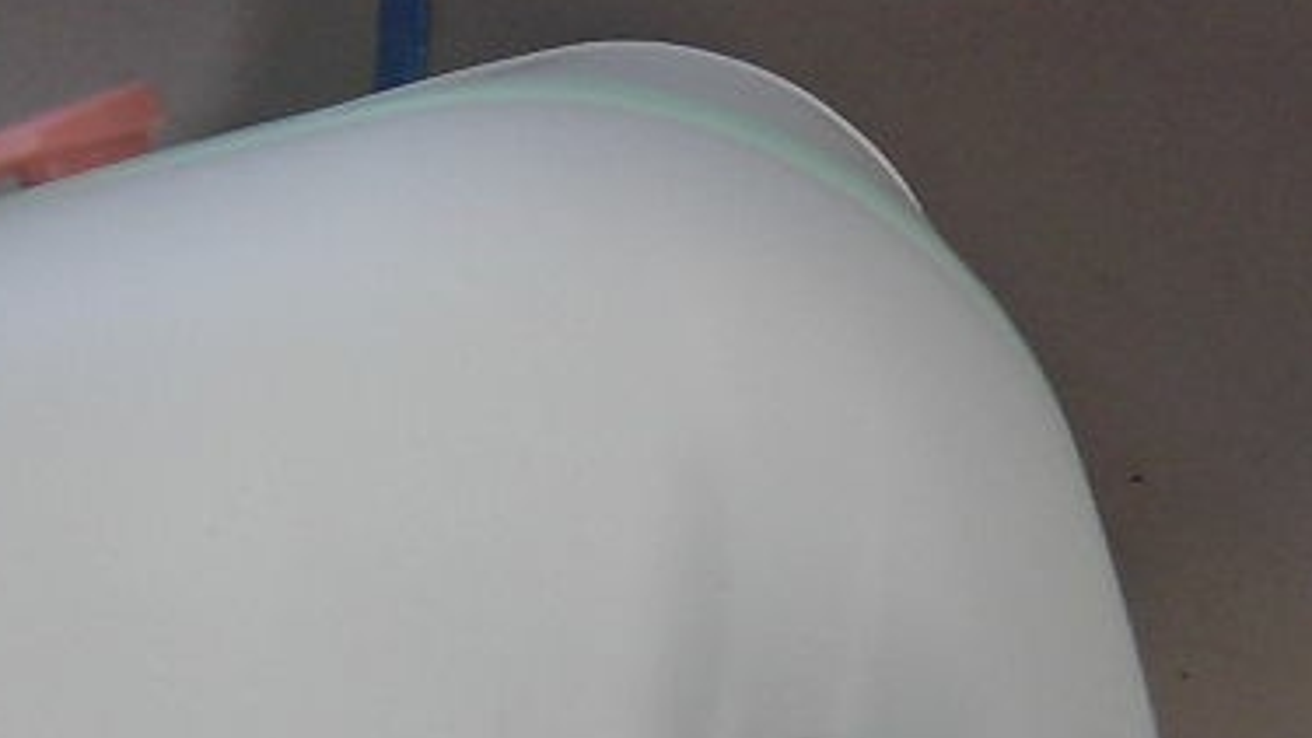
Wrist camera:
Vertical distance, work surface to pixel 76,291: 18 cm
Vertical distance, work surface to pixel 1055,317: 0 cm
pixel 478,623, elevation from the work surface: 18 cm
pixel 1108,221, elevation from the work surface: 0 cm
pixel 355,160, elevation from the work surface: 17 cm
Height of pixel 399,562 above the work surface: 18 cm
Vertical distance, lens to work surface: 31 cm
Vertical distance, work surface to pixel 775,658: 18 cm
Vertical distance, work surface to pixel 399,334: 18 cm
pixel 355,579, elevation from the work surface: 18 cm
